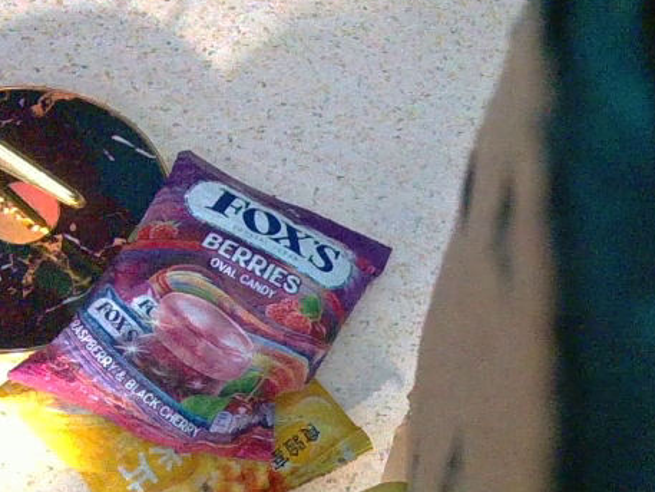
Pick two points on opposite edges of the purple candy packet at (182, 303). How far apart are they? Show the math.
Actual size ≈ 11.2 cm
Edges: (113, 261), (309, 380)
Size in the image = √((309 - 113)² + (380 - 261)²) = 229 px
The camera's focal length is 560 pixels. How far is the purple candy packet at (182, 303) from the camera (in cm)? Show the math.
Distance = focal length · actual size / size in the image = 560 · 11.2 / 229 = 27.4 cm
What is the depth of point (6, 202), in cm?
29.3
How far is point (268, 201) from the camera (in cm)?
33.1
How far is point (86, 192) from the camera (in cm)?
30.6
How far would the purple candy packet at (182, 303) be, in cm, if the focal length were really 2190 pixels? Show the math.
Distance = focal length · actual size / size in the image = 2190 · 11.2 / 229 = 107.1 cm
